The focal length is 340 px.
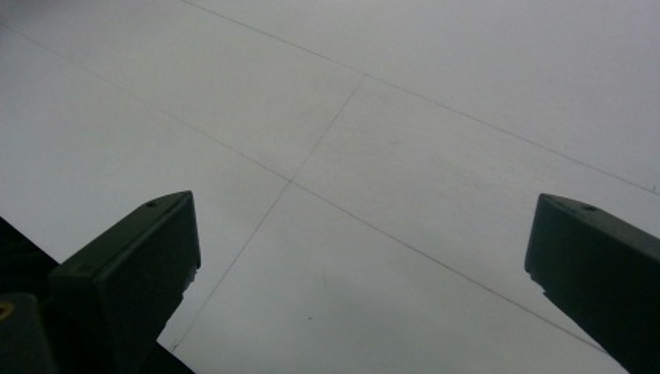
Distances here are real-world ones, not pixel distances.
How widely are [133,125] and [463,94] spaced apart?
0.222 meters

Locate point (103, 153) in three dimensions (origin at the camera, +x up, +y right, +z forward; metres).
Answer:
(0.022, -0.149, 0.222)

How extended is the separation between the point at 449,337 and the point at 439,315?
1.1 centimetres

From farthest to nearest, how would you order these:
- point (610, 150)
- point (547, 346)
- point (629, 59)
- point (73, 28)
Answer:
point (73, 28) → point (629, 59) → point (610, 150) → point (547, 346)

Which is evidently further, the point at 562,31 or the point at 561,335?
the point at 562,31

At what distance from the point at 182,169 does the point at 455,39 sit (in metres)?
0.206

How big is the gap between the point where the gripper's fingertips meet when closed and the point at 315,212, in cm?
8.5

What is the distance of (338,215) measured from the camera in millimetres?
193

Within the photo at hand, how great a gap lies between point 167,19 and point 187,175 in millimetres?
146

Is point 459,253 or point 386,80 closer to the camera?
point 459,253

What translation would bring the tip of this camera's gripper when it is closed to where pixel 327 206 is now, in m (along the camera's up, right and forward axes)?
(-0.005, -0.010, 0.084)

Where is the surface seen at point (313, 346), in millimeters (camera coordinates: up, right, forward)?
(-79, -8, 168)

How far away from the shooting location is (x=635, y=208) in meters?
0.181

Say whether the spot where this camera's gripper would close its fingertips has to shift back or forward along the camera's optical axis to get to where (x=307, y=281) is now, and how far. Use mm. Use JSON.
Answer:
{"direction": "forward", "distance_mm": 68}

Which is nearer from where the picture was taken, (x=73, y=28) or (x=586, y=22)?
(x=586, y=22)

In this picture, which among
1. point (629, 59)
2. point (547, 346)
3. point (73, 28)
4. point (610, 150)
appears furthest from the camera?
point (73, 28)

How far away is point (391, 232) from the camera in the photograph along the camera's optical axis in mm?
187

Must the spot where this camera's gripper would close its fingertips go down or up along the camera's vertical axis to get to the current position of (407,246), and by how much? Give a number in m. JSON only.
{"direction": "down", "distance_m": 0.026}

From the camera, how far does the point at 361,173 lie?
203 millimetres

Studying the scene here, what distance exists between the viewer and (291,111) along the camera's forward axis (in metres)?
0.225

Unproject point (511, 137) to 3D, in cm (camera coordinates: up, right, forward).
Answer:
(3.0, 11.0, 20.4)

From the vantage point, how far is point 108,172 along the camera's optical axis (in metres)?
0.216

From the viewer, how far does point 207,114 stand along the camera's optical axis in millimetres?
228

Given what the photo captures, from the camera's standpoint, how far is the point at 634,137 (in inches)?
7.79

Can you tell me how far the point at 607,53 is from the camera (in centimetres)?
22.4

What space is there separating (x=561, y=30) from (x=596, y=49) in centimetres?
2.6

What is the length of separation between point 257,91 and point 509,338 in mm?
208
